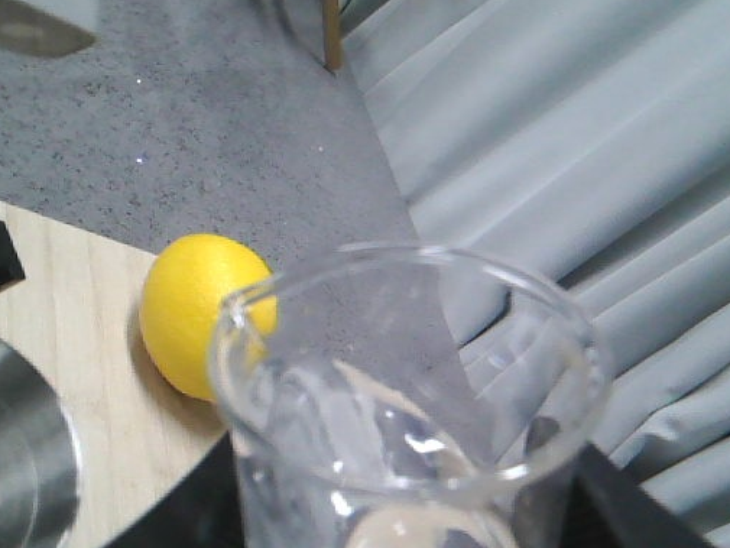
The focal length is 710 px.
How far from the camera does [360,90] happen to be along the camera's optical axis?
904 millimetres

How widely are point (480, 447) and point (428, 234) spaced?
675mm

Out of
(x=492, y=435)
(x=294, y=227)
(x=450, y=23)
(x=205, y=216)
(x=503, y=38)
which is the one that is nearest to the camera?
(x=492, y=435)

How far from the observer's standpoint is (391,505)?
6.8cm

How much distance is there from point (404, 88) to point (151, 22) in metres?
0.34

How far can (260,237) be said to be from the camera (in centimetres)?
52.3

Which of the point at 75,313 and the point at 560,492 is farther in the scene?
the point at 75,313

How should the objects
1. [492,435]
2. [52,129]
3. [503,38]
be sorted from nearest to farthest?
1. [492,435]
2. [52,129]
3. [503,38]

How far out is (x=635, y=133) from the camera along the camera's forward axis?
631mm

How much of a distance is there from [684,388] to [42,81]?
48.6 centimetres

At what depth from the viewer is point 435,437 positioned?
0.10 metres

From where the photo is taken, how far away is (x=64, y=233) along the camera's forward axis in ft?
1.15

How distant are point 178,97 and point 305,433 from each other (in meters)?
0.50

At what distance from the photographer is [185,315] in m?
0.31

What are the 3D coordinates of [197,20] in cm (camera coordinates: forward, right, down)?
(65.6, -15.1, -22.9)

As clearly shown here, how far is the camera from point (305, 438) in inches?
3.67

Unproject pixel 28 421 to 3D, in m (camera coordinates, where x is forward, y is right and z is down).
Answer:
(0.131, -0.060, 0.026)

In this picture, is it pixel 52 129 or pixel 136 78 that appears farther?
pixel 136 78

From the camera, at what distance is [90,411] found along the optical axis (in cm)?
30.4

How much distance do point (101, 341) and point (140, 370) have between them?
0.02 meters

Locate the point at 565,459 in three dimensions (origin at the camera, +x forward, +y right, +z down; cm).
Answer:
(9.7, 2.8, 2.6)

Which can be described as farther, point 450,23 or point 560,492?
point 450,23

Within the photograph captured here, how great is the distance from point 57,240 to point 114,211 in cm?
7.6
